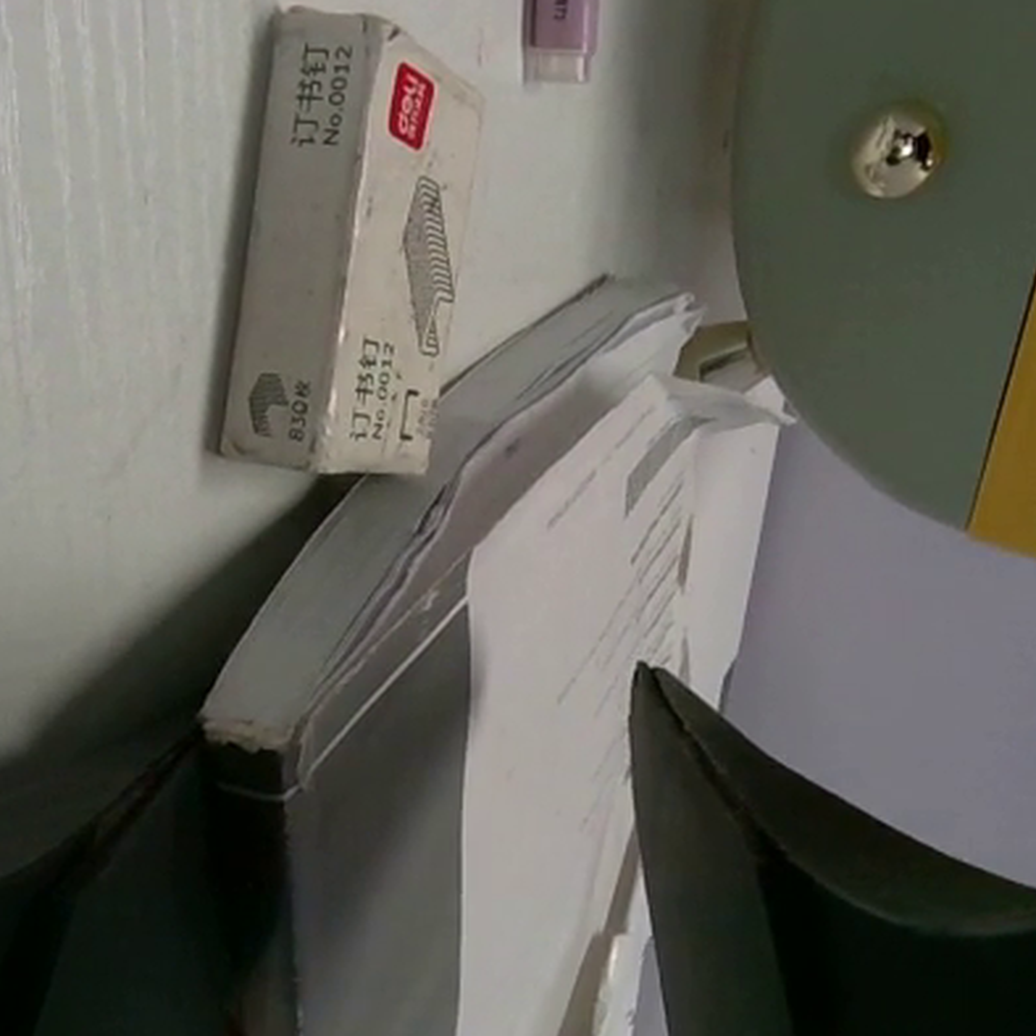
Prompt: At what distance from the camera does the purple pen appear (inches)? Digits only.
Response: 7.3

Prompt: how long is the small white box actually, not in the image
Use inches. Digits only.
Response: 2.1

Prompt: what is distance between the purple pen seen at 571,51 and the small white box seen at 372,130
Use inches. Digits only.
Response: 3.2

